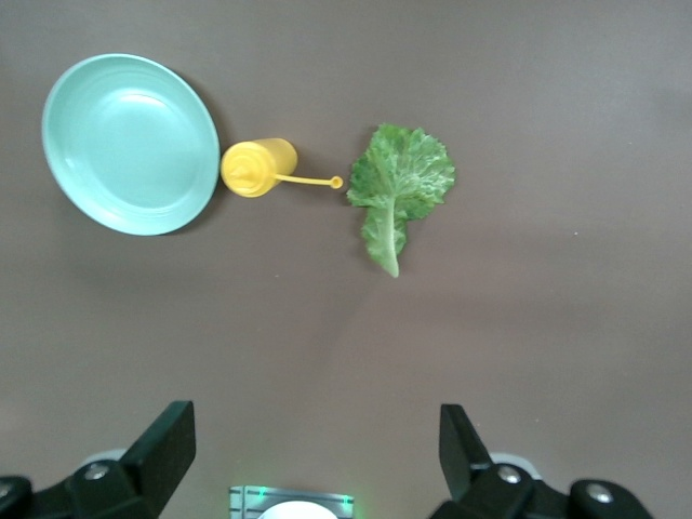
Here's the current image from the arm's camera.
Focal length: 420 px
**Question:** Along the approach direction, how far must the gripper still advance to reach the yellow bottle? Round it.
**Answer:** 0.20 meters

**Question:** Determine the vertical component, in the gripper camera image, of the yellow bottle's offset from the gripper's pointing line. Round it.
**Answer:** Up by 0.12 meters

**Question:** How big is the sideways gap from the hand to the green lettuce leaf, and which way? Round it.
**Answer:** Right by 0.08 meters

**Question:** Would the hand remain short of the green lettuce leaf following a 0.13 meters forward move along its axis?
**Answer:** Yes

